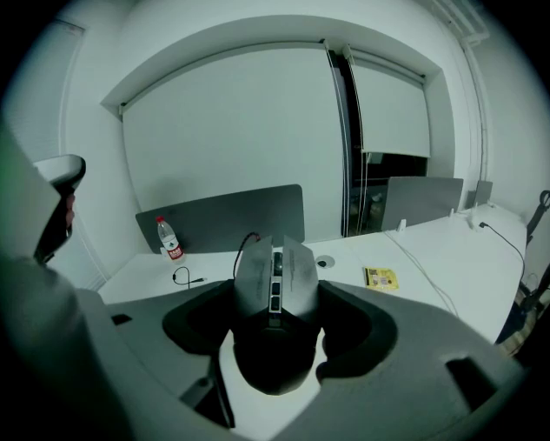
<question>If I'm looking through this camera, how far away is pixel (304, 168)? (Unit: meters) Digits only.</question>
<answer>0.558</answer>
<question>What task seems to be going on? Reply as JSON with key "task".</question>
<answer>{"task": "holding a computer mouse in the gripper above a desk"}</answer>
<question>farther from camera: pixel (207, 250) than pixel (297, 272)?</question>
<answer>yes</answer>
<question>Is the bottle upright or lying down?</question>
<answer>Upright</answer>
<question>Which is nearer to us in this shot, the mouse at (273, 277) or pixel (335, 237)?</question>
<answer>mouse at (273, 277)</answer>
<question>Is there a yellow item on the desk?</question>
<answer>Yes, there is a yellow item on the desk.</answer>
